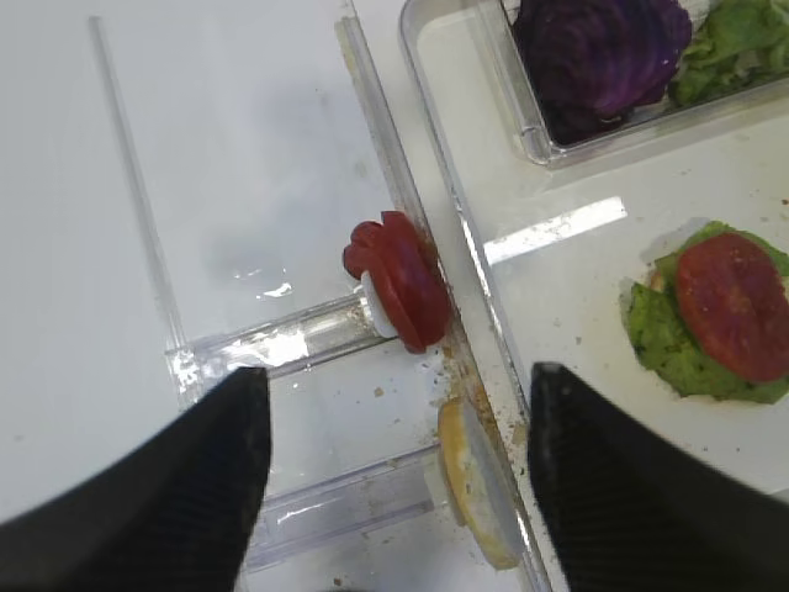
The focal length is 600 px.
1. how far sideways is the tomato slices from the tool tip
0.004 m right.
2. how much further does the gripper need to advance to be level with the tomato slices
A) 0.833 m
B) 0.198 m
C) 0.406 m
B
